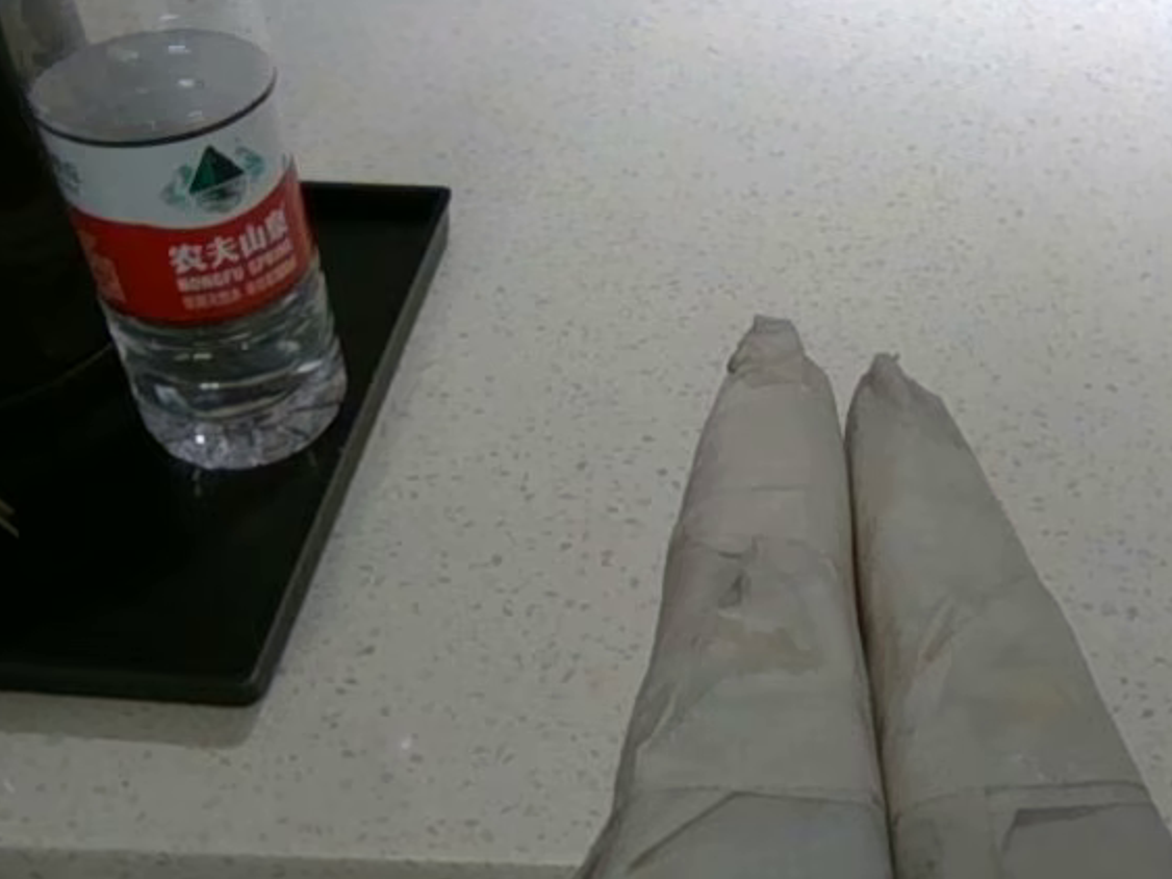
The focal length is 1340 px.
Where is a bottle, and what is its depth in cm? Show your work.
Location: (130, 17)
Edge pixels: (37, 133), (273, 62)
Span in pixels = sqrt((273 - 37)**2 + (133 - 62)**2) = 246 px
Physical span ~ 6.3 cm
Distance from the camera = focal length * physical span / span in pixels = 1340 * 6.3 / 246 = 34.3 cm
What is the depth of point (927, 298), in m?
0.499
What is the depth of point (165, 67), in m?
0.337
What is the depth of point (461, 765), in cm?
35.4
